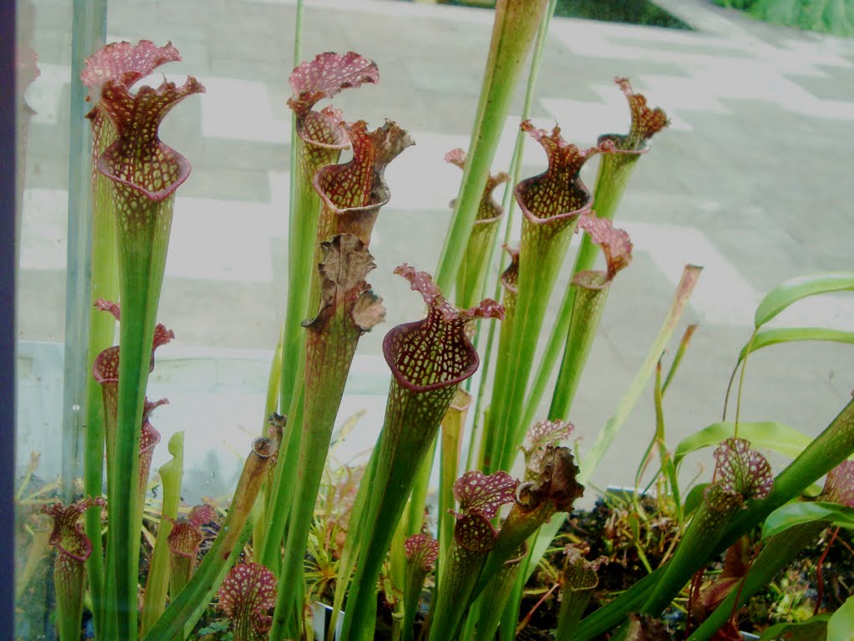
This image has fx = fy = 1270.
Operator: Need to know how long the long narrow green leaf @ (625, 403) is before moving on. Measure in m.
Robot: A ruler laid along the long narrow green leaf @ (625, 403) would read about 0.208 metres.
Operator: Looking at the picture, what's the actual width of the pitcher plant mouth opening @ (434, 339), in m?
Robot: The pitcher plant mouth opening @ (434, 339) measures 0.041 metres across.
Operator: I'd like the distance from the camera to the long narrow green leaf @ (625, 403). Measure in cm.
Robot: The long narrow green leaf @ (625, 403) has a depth from the camera of 76.2 centimetres.
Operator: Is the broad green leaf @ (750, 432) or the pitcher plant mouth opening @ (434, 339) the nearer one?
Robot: Of the broad green leaf @ (750, 432) and the pitcher plant mouth opening @ (434, 339), the shallower in depth is the pitcher plant mouth opening.
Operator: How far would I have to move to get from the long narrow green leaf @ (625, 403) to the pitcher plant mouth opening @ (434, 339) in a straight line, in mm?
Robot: distance from the long narrow green leaf @ (625, 403) to the pitcher plant mouth opening @ (434, 339) is roughly 262 millimetres
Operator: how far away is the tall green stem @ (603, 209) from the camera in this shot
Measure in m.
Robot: The depth of the tall green stem @ (603, 209) is 0.692 metres.
